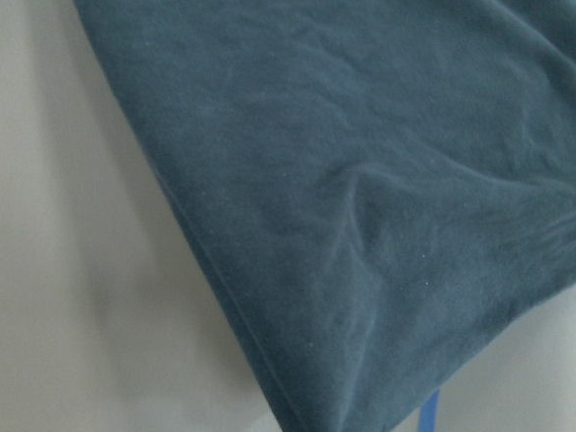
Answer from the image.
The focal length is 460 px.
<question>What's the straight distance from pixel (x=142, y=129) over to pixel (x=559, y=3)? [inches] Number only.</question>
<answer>10.7</answer>
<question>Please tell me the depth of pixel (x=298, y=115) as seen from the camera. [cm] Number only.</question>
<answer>20.5</answer>
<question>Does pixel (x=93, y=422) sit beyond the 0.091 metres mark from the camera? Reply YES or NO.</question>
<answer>YES.</answer>
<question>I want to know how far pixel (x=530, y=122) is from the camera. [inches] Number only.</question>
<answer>10.6</answer>
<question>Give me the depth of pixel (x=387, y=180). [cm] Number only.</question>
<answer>21.3</answer>
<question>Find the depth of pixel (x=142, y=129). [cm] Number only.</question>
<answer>18.5</answer>
